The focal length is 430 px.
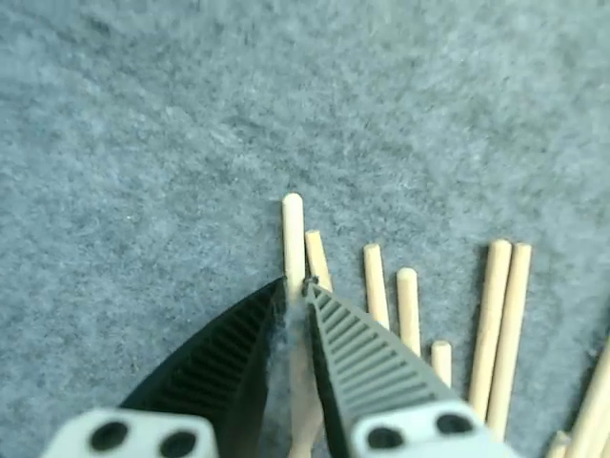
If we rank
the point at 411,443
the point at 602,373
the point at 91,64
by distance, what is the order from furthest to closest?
the point at 602,373, the point at 91,64, the point at 411,443

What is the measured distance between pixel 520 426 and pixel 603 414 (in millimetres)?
26

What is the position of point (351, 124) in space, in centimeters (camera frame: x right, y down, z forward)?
(1.3, -2.8, 11.7)

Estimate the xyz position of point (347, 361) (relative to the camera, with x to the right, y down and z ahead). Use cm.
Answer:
(0.9, 2.9, 9.5)

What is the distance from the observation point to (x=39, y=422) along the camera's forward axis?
0.453 ft

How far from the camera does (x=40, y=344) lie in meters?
0.13

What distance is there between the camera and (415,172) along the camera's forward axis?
0.12m

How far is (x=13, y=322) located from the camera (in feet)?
0.42

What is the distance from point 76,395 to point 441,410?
4.50 inches

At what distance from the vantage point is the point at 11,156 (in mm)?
117

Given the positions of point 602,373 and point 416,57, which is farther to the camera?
point 602,373

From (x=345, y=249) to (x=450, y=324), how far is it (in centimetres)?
4.1

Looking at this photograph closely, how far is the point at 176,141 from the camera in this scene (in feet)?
0.38

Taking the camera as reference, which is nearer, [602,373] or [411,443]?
[411,443]

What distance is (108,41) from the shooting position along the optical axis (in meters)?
0.11

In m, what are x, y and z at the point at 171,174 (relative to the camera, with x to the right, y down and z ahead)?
(-0.037, -0.015, 0.119)

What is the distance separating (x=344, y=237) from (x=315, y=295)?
1.9 centimetres

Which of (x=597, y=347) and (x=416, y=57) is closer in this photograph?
(x=416, y=57)

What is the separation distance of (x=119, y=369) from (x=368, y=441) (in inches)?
3.58

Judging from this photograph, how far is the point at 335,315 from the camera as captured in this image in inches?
4.33

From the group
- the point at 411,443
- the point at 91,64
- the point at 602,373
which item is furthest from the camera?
the point at 602,373

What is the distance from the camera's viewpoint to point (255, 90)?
0.375 feet
